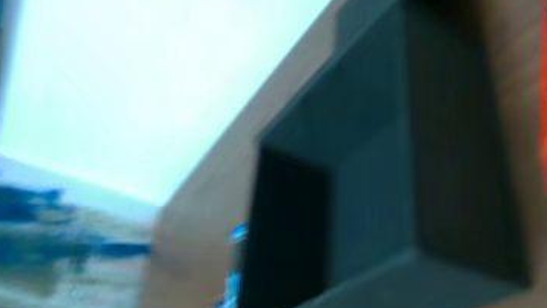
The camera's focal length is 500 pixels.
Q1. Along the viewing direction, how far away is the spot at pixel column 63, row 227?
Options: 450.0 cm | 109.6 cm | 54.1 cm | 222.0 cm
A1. 109.6 cm

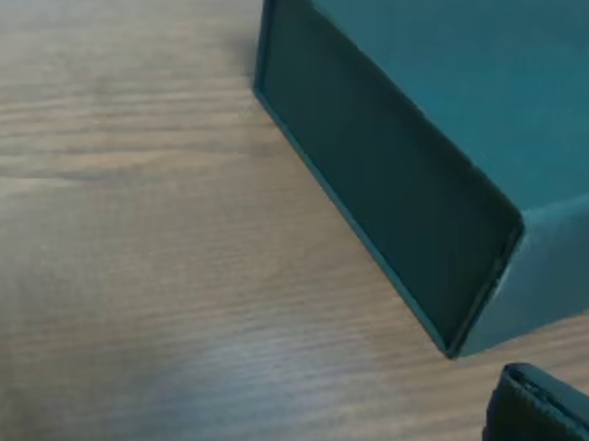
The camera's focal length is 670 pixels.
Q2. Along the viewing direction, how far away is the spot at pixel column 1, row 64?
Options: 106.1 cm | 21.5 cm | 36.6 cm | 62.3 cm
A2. 36.6 cm

